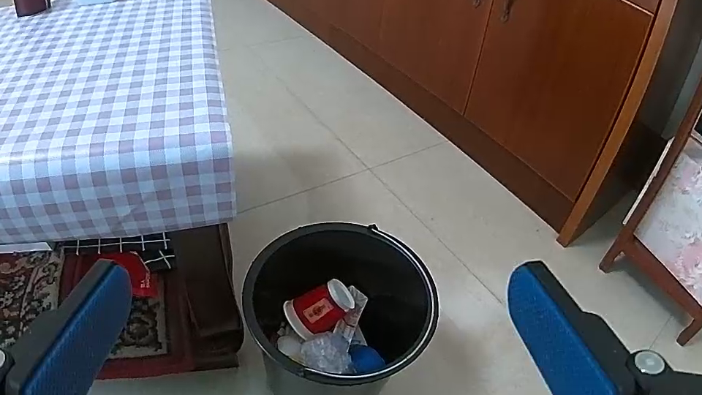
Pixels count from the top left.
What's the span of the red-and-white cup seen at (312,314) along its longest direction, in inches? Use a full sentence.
Taking its longest dimension, the red-and-white cup seen at (312,314) measures about 3.8 in.
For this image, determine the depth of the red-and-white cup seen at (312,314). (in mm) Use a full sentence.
The red-and-white cup seen at (312,314) sits 578 mm from the camera.
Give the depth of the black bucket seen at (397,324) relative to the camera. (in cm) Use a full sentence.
Relative to the camera, the black bucket seen at (397,324) sits at a depth of 60.9 cm.
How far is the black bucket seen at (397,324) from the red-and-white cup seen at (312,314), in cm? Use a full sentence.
The real-world distance between the black bucket seen at (397,324) and the red-and-white cup seen at (312,314) is approximately 13.2 cm.
